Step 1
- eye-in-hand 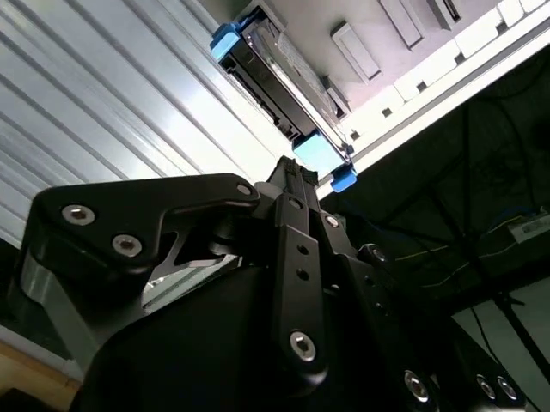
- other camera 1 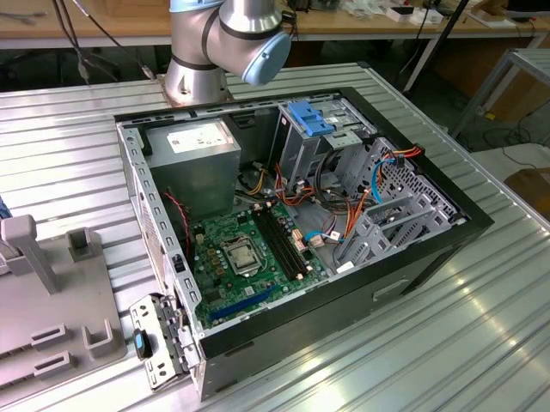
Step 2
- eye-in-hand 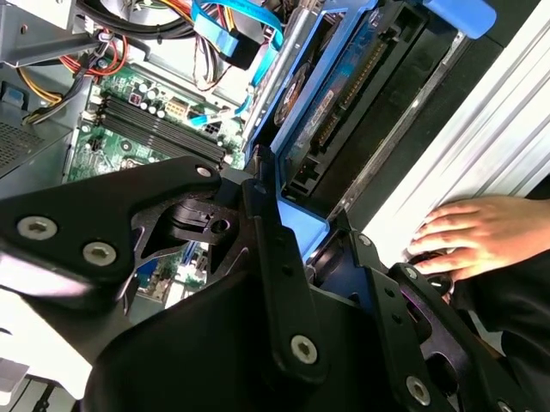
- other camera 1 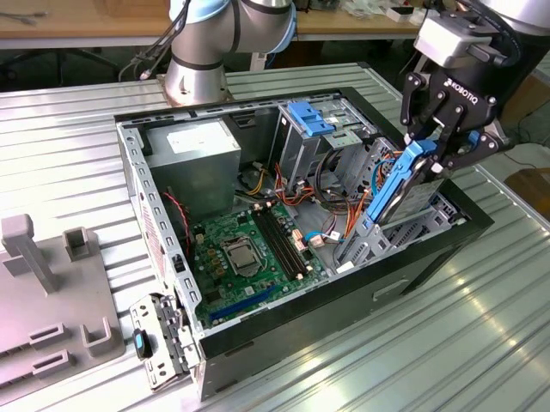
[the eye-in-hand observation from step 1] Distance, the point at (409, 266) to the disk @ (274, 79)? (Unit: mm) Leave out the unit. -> 1504
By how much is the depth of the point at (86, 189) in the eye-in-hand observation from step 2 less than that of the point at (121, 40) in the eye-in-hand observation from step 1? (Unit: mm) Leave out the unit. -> 248
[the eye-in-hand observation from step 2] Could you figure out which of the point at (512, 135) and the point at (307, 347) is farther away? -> point at (512, 135)
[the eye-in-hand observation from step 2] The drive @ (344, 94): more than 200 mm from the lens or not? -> Nope
